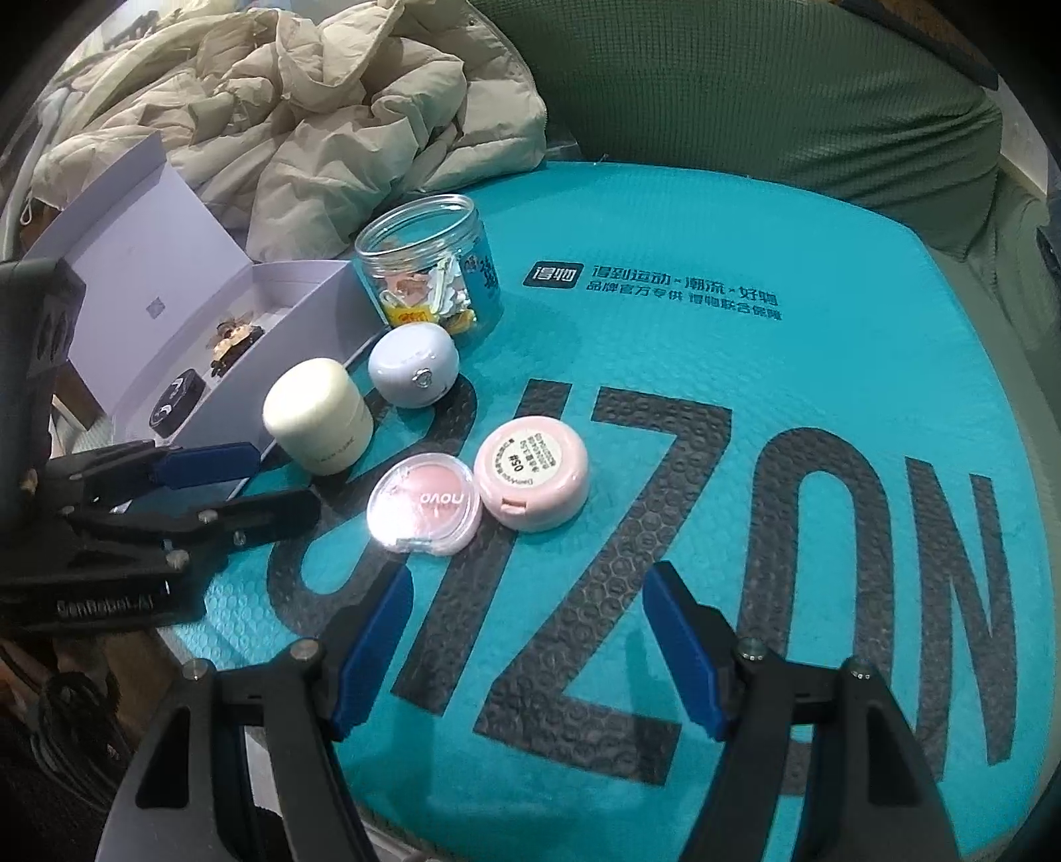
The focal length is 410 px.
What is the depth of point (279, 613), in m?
0.16
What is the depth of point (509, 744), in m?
0.12
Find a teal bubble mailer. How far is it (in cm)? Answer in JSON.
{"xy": [829, 372], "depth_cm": 18.8}
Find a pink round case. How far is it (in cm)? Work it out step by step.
Location: (534, 475)
Edge pixels: (516, 418), (552, 529)
Size in pixels = √((552 - 516)² + (529 - 418)²) = 117 px
Real size ≈ 5.0 cm
Depth = focal length · real size / size in pixels = 410 · 5.0 / 117 = 17.5 cm
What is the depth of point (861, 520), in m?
0.14
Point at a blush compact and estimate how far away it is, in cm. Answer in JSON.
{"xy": [425, 511], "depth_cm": 17.5}
